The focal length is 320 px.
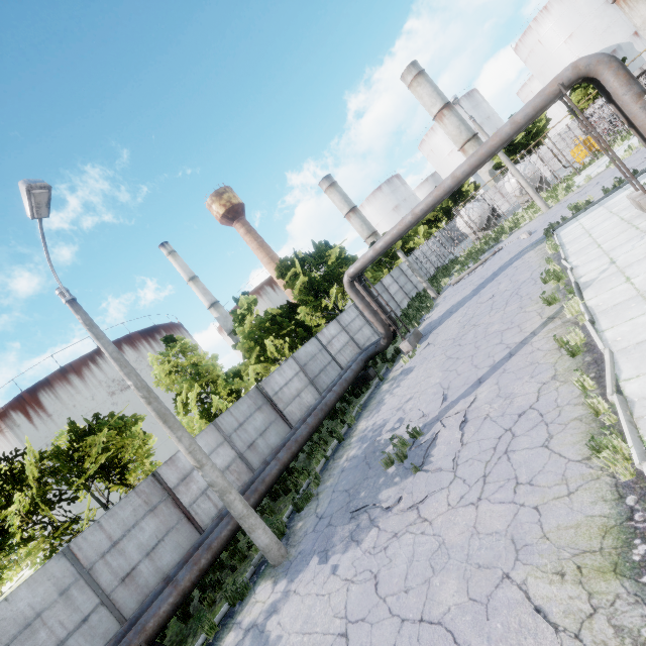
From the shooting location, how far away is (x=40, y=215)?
7242 mm

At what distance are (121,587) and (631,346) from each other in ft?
47.3

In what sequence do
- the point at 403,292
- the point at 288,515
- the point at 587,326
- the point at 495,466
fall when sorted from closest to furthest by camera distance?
1. the point at 495,466
2. the point at 587,326
3. the point at 288,515
4. the point at 403,292

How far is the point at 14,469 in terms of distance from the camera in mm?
12688

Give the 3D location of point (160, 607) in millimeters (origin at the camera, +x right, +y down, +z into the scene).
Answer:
(-3932, 6897, 7840)

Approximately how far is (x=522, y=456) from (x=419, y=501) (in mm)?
2134

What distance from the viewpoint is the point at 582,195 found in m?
19.7

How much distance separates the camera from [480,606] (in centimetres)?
404

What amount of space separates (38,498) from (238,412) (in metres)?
7.56

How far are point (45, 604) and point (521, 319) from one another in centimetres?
1592

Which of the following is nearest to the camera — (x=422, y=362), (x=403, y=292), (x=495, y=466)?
(x=495, y=466)

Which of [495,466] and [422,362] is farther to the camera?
[422,362]

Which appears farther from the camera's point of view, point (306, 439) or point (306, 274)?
point (306, 274)

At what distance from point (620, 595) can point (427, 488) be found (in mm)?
3555

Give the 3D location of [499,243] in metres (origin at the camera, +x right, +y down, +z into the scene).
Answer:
(14.18, -6.38, 26.00)

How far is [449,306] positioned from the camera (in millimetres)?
19344

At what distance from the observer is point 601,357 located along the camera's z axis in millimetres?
6344

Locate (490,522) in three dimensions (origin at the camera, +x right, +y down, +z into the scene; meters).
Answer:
(2.56, 3.06, 4.95)

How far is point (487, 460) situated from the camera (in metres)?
6.12

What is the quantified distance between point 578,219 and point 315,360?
15384 mm

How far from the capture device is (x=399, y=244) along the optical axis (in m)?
40.3

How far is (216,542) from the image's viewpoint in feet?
30.1
